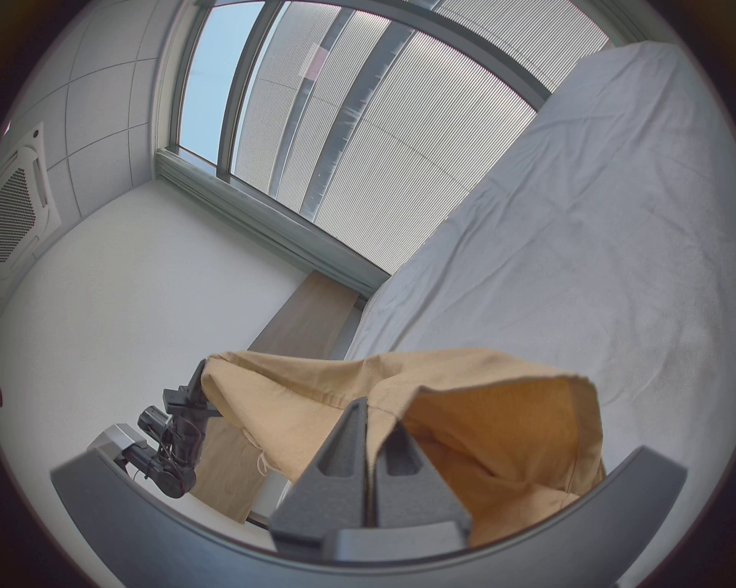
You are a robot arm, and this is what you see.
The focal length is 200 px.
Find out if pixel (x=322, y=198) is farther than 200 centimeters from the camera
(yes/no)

No.

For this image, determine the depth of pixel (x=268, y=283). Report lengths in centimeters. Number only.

130

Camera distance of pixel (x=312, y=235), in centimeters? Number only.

128

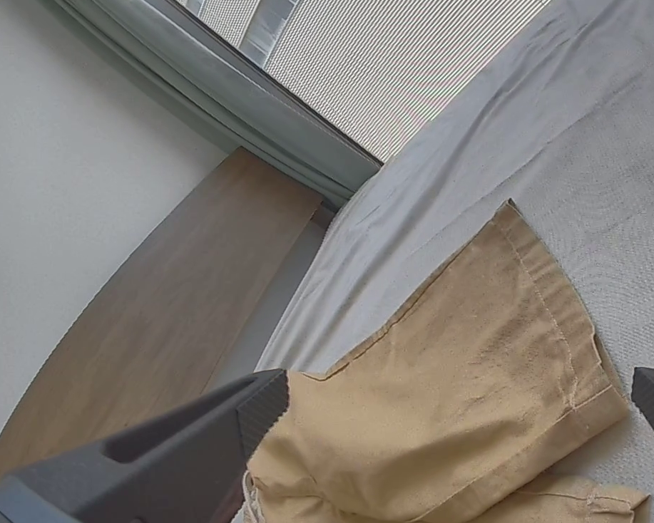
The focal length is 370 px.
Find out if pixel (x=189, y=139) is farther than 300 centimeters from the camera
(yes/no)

No.

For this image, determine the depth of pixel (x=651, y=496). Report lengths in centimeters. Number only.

10

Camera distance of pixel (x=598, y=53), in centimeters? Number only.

29

